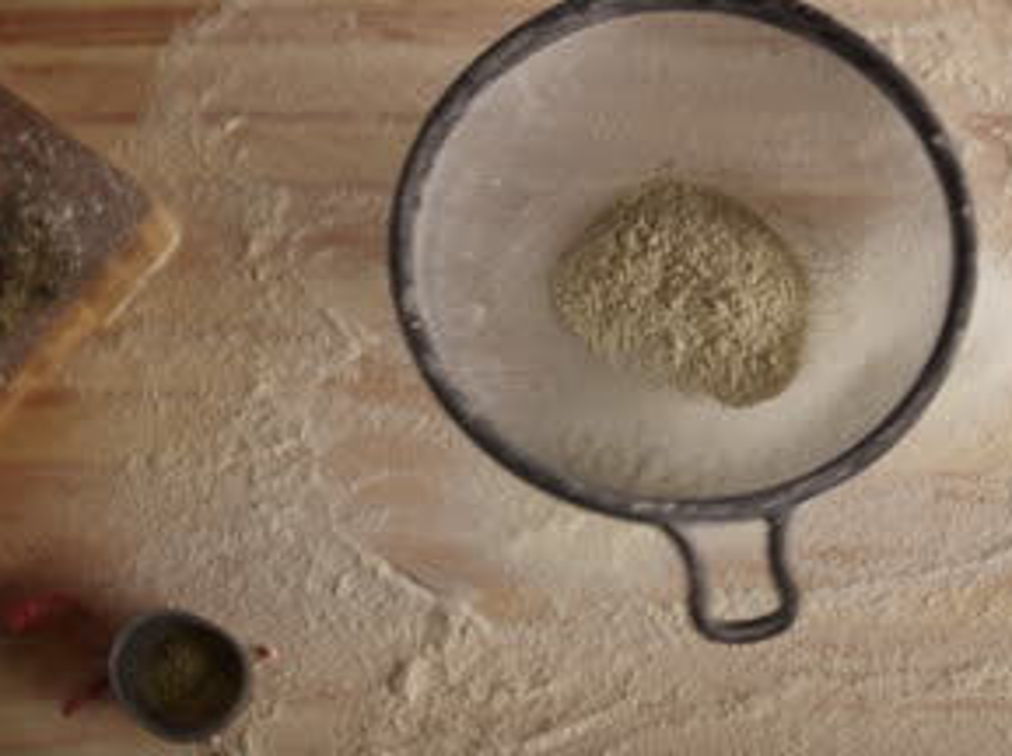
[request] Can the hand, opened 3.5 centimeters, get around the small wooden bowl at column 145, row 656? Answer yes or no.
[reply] No
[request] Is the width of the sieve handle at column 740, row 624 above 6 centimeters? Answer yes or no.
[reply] No
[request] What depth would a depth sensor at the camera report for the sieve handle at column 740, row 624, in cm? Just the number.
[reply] 82.9
